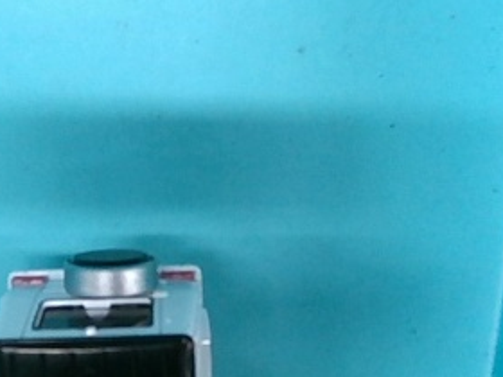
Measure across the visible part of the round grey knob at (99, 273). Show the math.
Actual size: about 2.1 cm
Edges: (65, 273), (155, 273)
Size in pixels = 155 - 65 = 90 px
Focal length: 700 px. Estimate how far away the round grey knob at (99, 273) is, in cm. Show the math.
Depth = focal length * actual size / size in pixels = 700 * 2.1 / 90 = 16.3 cm
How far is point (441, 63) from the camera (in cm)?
21.0
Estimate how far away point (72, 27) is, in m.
0.197
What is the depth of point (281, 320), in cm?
22.6
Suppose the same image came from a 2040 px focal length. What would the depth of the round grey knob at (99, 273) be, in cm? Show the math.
Depth = focal length * actual size / size in pixels = 2040 * 2.1 / 90 = 47.6 cm
